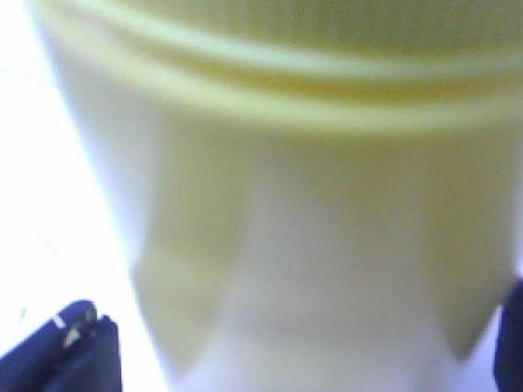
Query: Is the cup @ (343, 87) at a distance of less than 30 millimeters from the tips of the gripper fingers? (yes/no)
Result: no
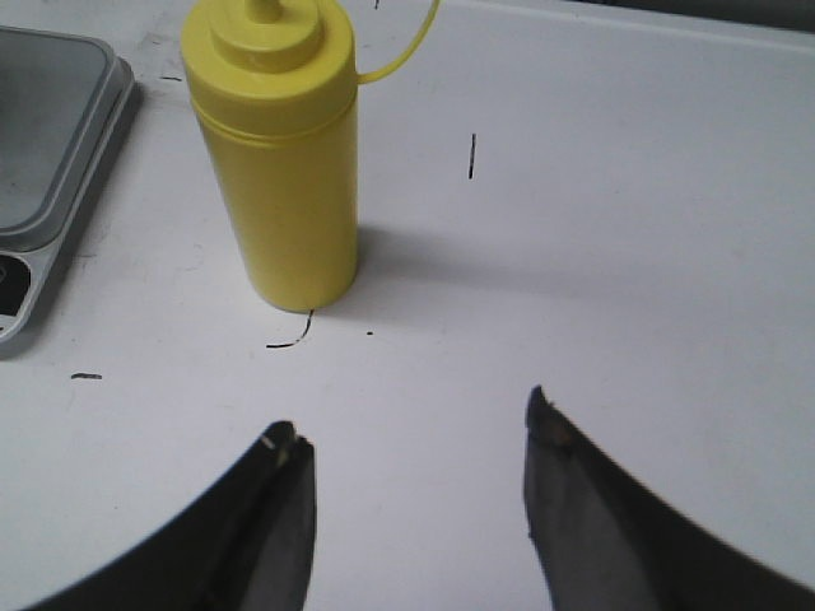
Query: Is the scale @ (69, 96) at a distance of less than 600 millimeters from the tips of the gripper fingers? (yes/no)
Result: yes
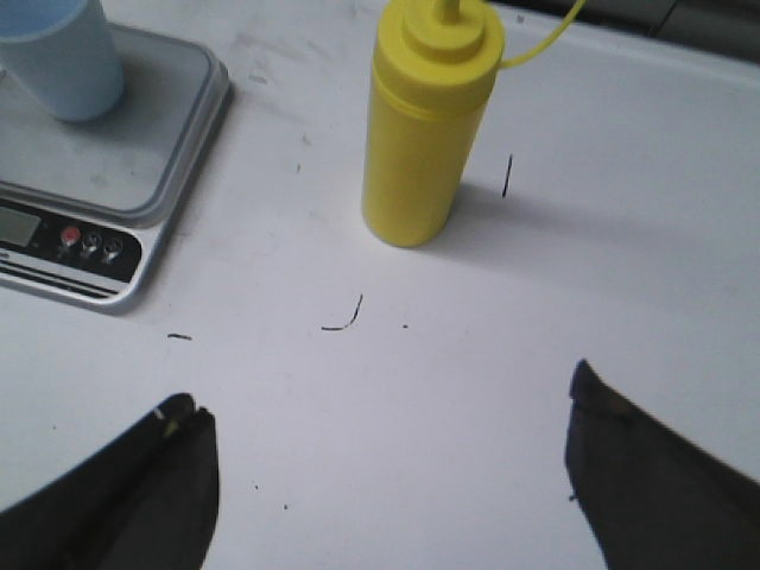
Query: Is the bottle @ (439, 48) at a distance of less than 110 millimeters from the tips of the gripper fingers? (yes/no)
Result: no
